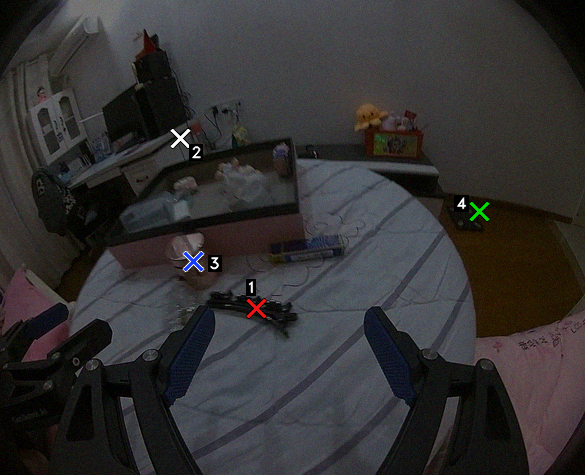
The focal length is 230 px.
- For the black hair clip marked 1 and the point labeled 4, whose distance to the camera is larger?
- I think the point labeled 4.
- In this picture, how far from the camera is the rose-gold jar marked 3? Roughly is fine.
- It's roughly 8 inches from the lens.
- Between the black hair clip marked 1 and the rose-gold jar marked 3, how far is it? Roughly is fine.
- About 3 inches, straight-line.
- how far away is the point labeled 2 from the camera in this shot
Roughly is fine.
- Maybe 46 inches.
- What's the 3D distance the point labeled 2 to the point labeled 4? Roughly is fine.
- I get 84 inches.
